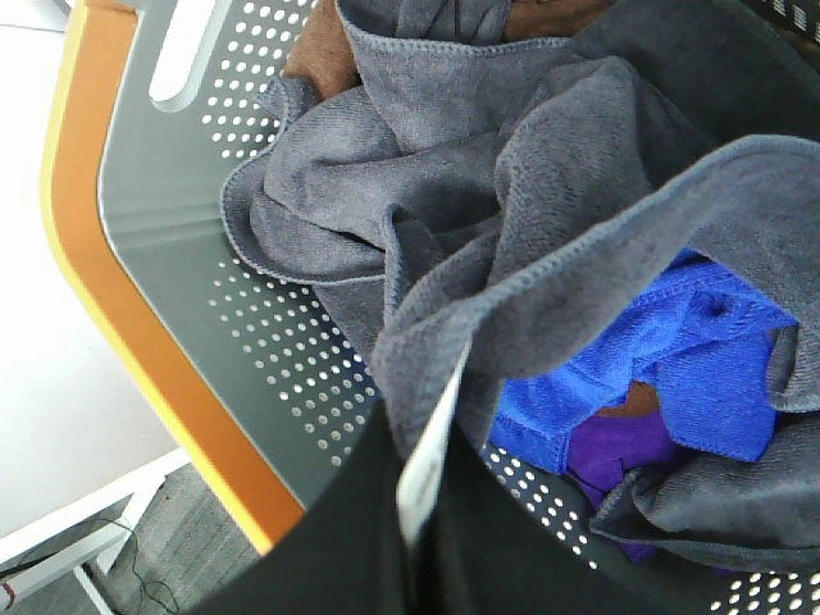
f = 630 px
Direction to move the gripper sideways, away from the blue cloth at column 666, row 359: left.
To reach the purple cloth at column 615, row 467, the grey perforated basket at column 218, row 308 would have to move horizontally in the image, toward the right.
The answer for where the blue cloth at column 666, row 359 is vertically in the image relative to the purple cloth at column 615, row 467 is up.
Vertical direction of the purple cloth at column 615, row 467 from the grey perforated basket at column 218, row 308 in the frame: down
